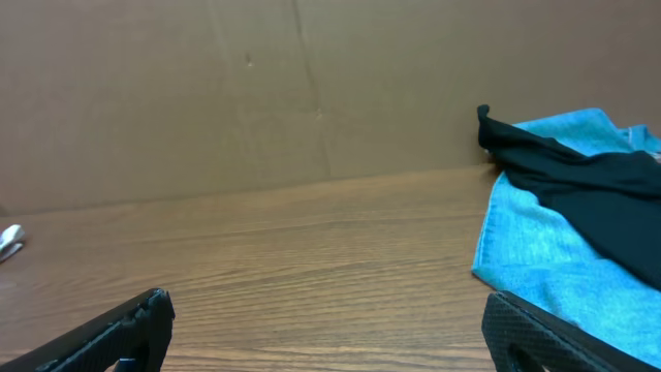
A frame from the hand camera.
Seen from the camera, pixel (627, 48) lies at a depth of 49.0 cm.
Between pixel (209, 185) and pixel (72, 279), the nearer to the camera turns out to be pixel (72, 279).
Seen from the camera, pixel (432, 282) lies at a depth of 35.6 cm.
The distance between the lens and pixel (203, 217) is 60.3 cm.
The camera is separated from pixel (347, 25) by 52.7 cm.
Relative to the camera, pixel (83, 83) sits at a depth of 62.7 cm.
